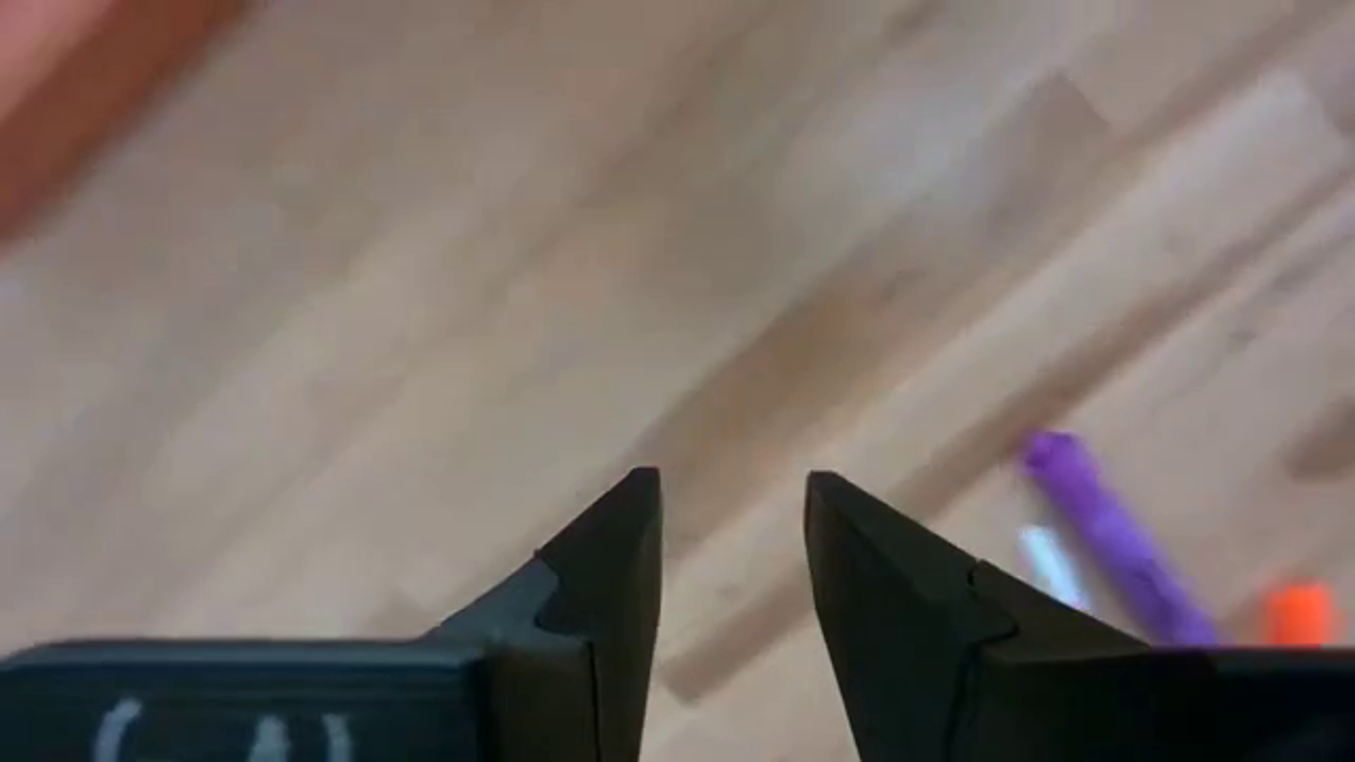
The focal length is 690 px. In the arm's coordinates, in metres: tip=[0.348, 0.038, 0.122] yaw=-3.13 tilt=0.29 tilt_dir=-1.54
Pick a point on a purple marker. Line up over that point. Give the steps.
Purple marker: at (1061, 466)
Going straight down, the gripper lands at: (716, 424)
Error right in the picture ≈ 0.110 m
Error up in the picture ≈ -0.013 m
Picture right, in the arm's axes = (cos(yaw), sin(yaw)) = (cos(-3.13), sin(-3.13)) = (-1.000, -0.012)
Picture up, in the arm's axes = (-sin(yaw), cos(yaw)) = (0.012, -1.000)
Move = error right · picture right + error up · picture up = 0.110 · (-1.000, -0.012) + (-0.013) · (0.012, -1.000) = (-0.110, 0.012) m
Goal = tip + move = (0.348, 0.038) + (-0.110, 0.012) = (0.238, 0.050) m
Length of the move = √((-0.110)² + 0.012²) = 0.111 m
Lined up to begin with (within 0.02 m)? 0.111 ≥ 0.02, so no
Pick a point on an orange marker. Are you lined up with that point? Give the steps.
Orange marker: at (1301, 610)
Going straight down, the gripper lands at: (716, 424)
Error right in the picture ≈ 0.193 m
Error up in the picture ≈ -0.062 m
Picture right, in the arm's axes = (cos(yaw), sin(yaw)) = (cos(-3.13), sin(-3.13)) = (-1.000, -0.012)
Picture up, in the arm's axes = (-sin(yaw), cos(yaw)) = (0.012, -1.000)
Move = error right · picture right + error up · picture up = 0.193 · (-1.000, -0.012) + (-0.062) · (0.012, -1.000) = (-0.194, 0.060) m
Goal = tip + move = (0.348, 0.038) + (-0.194, 0.060) = (0.154, 0.098) m
Length of the move = √((-0.194)² + 0.060²) = 0.203 m
Lined up (within 0.02 m)? 0.203 ≥ 0.02, so no
